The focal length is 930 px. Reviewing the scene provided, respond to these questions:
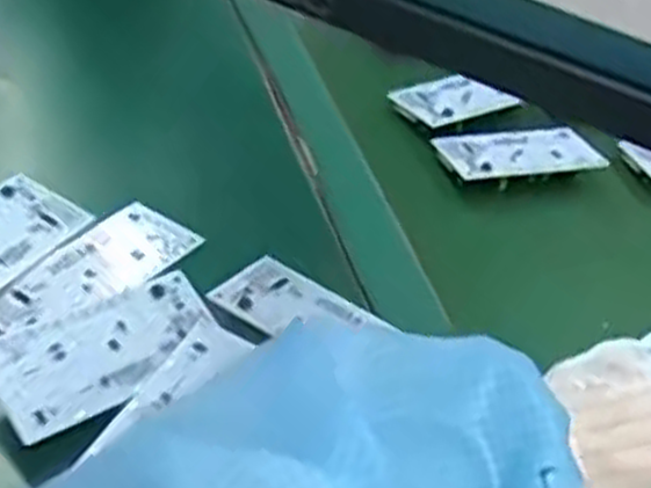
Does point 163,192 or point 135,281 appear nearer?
point 135,281

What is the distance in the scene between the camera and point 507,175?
62.6 centimetres

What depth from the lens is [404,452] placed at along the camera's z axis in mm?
339

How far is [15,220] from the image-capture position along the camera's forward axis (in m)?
0.512

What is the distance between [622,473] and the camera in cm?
43.2

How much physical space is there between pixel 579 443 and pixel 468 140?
11.17 inches

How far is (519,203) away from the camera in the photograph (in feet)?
2.197

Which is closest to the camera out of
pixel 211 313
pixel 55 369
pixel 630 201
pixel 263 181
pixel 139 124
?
pixel 55 369

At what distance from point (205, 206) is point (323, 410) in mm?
907

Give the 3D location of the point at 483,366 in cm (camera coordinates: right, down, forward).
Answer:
(6.6, 5.1, 38.6)

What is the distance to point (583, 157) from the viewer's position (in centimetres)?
64.8

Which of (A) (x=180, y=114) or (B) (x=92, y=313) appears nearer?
(B) (x=92, y=313)

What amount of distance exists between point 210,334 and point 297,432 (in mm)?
156

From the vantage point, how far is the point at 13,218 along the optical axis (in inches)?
20.17

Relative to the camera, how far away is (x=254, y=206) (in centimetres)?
123.1

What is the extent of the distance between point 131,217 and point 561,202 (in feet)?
1.049

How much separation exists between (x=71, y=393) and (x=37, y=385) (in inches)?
0.61

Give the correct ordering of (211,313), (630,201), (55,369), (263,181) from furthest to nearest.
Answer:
1. (263,181)
2. (630,201)
3. (211,313)
4. (55,369)

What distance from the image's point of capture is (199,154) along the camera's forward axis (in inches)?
45.77

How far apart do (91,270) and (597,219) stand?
375 millimetres

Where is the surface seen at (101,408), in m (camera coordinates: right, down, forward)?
(-0.103, 0.076, 0.432)

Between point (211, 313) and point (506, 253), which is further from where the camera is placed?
point (506, 253)

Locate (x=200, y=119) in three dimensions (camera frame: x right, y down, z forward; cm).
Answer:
(-15.2, -15.1, 112.9)
